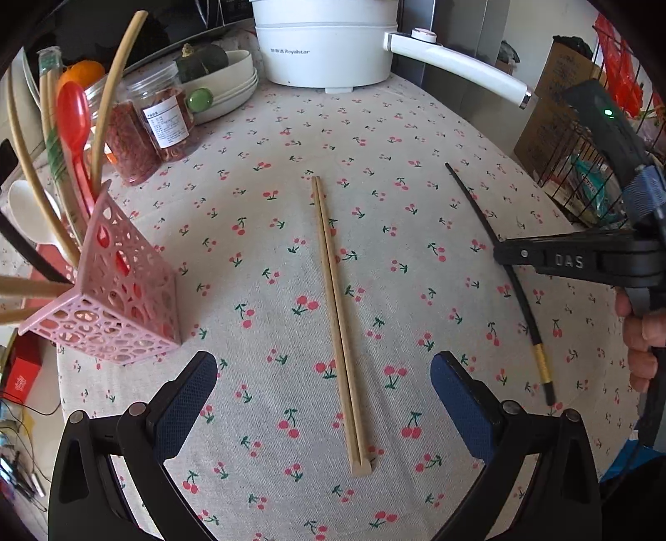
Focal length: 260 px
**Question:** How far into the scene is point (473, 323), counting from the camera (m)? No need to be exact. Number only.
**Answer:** 0.16

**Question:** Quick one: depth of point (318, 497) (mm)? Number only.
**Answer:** 113

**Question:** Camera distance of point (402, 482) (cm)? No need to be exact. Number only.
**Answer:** 11

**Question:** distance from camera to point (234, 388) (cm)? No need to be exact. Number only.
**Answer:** 15

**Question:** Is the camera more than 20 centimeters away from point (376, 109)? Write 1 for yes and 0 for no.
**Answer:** 1

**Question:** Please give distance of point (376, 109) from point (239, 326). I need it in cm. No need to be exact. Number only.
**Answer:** 32

